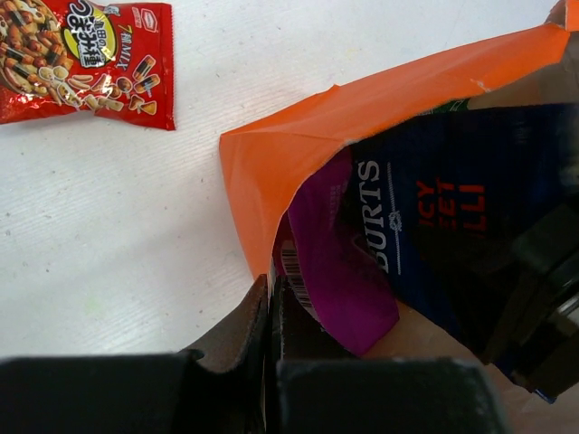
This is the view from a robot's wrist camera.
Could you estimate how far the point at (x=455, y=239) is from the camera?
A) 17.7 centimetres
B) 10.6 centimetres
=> A) 17.7 centimetres
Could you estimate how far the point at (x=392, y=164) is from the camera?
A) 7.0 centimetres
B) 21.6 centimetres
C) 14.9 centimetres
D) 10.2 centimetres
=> B) 21.6 centimetres
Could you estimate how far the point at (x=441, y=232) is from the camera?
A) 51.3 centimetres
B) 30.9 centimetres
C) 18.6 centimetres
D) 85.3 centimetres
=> C) 18.6 centimetres
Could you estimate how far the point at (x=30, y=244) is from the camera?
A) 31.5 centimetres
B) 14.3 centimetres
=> A) 31.5 centimetres
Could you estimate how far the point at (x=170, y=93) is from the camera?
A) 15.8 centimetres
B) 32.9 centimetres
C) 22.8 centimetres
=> B) 32.9 centimetres
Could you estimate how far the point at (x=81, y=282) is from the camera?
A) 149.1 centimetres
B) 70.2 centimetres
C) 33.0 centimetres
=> C) 33.0 centimetres
